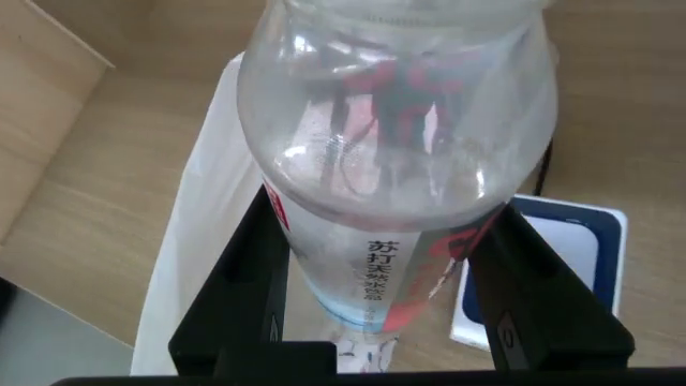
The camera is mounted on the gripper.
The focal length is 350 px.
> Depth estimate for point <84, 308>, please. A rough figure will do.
approx. 38 cm
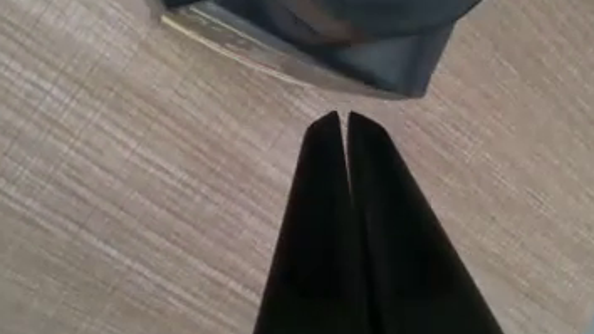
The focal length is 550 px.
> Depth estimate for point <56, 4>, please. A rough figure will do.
approx. 17 cm
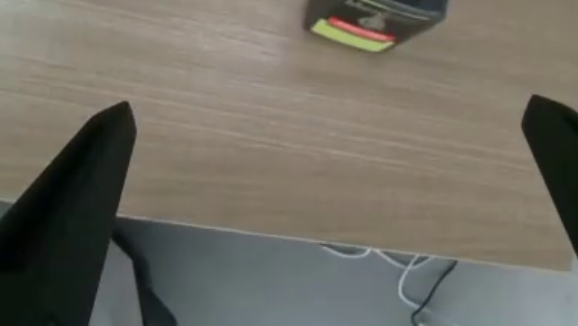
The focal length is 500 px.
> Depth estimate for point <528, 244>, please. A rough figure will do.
approx. 39 cm
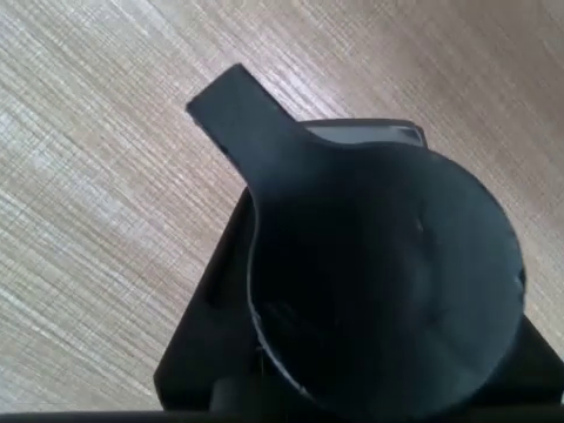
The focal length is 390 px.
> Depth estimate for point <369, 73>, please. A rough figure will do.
approx. 19 cm
